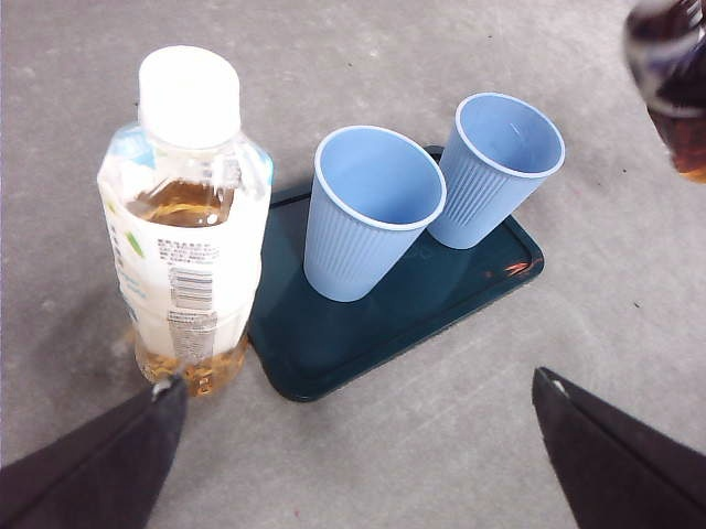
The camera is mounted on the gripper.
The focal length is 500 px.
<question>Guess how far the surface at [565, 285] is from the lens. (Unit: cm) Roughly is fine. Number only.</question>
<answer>44</answer>
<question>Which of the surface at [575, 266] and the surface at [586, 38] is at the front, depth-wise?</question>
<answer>surface at [575, 266]</answer>
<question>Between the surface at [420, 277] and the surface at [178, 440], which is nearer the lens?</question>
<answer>surface at [178, 440]</answer>
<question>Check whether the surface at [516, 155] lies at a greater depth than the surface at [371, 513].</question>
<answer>Yep.</answer>
